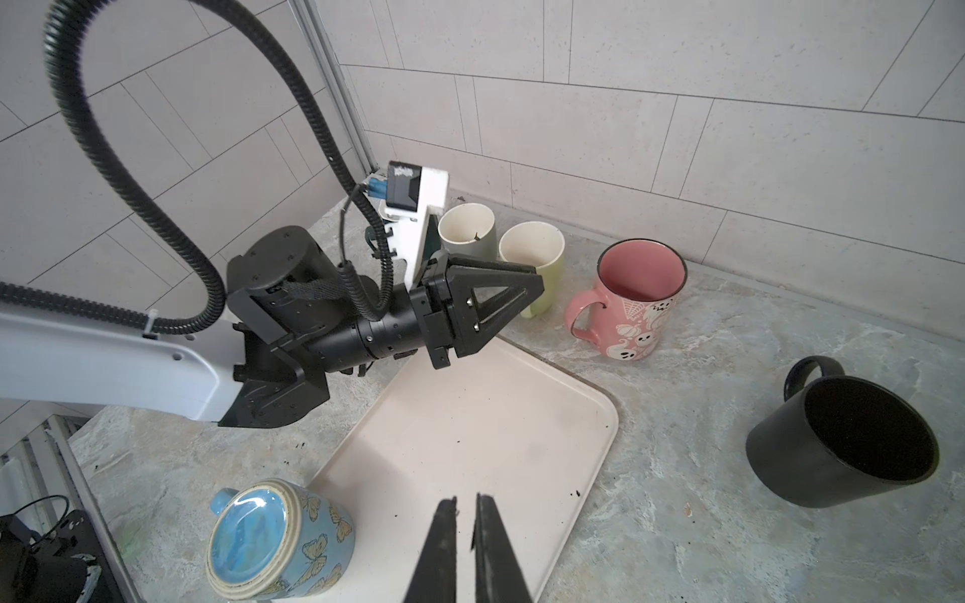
> If the pink mug near column 641, row 271 were turned to face the teal mug near column 283, row 534, would it be facing to the left or right in the photo?
left
> A point one quarter of the way from the teal mug near column 283, row 534 toward the black mug near column 846, row 444 lies on which side of the teal mug near column 283, row 534, left or right?
right
> Suppose the black mug near column 846, row 444 stays put and the pink mug near column 641, row 271 is blown toward it. Would the pink mug near column 641, row 271 drift to the right in the photo?
yes
